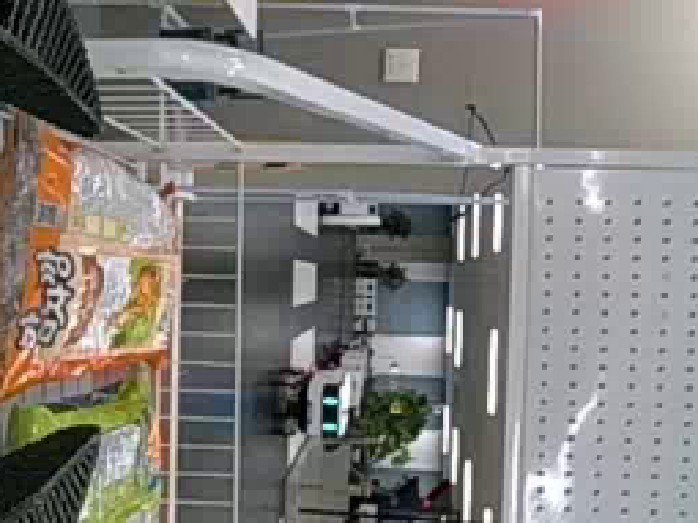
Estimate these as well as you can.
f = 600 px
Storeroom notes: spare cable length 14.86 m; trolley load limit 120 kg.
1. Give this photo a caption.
Snack bags on a white wire rack, seen sideways, with a large room beyond.
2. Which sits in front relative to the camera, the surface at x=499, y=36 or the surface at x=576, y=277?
That's the surface at x=576, y=277.
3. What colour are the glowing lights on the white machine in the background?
Green-turquoise
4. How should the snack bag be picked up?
Grip it gently so the packaging doesn't burst and the contents aren't crushed.
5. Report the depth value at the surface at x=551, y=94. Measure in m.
The surface at x=551, y=94 sits about 2.14 m away.
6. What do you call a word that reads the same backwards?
A palindrome
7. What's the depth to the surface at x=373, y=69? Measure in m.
That's 2.20 m.
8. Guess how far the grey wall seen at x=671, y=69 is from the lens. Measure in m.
2.10 m from the camera.
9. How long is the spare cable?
14.86 m
